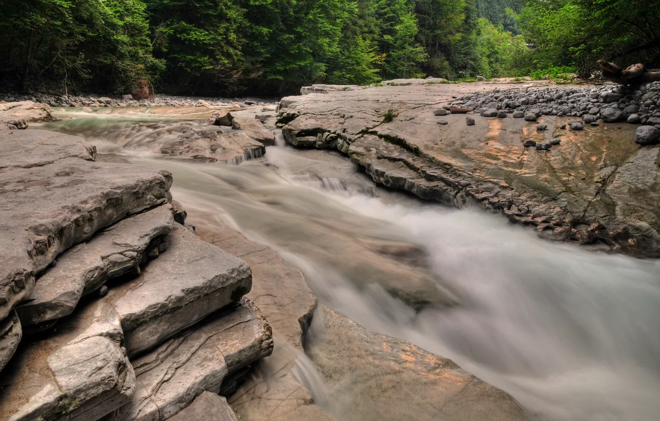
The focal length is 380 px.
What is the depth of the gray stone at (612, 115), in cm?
580.9
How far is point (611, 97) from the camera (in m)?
6.098
